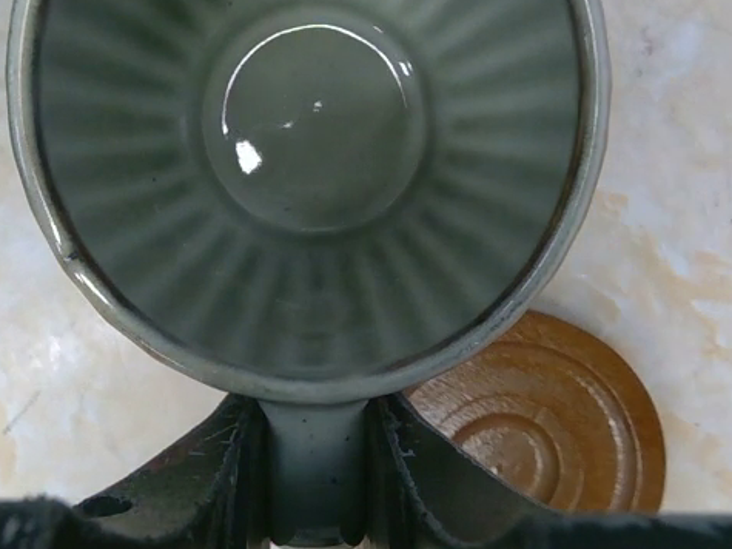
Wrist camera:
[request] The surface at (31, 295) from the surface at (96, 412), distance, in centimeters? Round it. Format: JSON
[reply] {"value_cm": 4}
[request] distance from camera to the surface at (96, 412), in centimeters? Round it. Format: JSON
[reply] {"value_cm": 22}
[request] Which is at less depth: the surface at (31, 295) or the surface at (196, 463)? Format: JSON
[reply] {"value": "surface at (196, 463)"}
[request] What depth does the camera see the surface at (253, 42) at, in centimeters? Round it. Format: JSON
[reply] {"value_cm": 14}
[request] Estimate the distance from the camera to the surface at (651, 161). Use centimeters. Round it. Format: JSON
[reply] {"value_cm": 23}
